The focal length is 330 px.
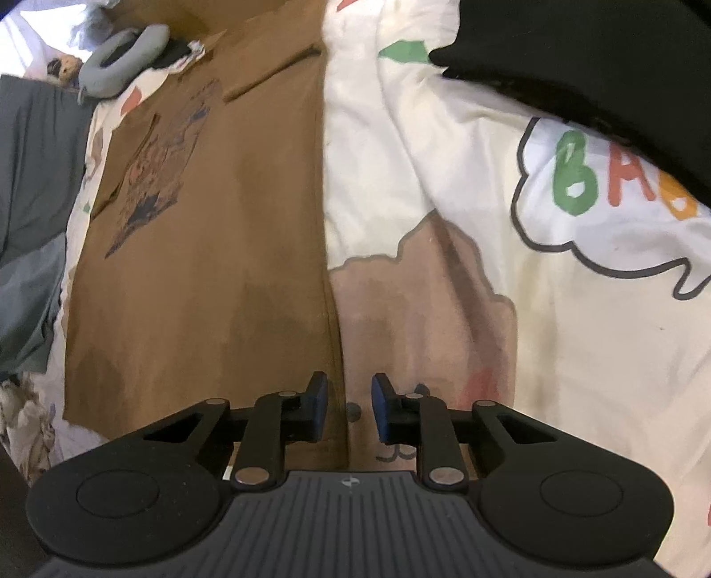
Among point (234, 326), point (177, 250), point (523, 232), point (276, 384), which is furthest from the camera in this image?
point (177, 250)

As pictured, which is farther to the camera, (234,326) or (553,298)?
(234,326)

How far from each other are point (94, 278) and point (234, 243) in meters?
0.342

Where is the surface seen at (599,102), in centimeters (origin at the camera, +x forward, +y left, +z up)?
(10.8, -11.6, 9.0)

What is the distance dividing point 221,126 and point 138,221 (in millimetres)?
163

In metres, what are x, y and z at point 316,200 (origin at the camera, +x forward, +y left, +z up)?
(0.214, 0.025, 0.058)

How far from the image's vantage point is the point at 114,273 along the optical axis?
13.98 inches

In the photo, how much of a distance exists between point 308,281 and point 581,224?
15.4cm

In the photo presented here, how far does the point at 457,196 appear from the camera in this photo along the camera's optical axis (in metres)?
0.154

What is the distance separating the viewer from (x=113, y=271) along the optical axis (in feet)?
1.176

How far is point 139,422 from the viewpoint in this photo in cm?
25.1

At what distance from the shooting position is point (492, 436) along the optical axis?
70 millimetres

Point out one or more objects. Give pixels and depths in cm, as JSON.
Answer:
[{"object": "brown T-shirt", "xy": [200, 249], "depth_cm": 26.2}]

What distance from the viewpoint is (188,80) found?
0.468 metres

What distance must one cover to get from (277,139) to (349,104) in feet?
0.226

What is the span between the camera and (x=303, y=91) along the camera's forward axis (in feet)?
0.885

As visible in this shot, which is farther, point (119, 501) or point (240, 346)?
point (240, 346)

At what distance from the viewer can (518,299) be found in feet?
0.463
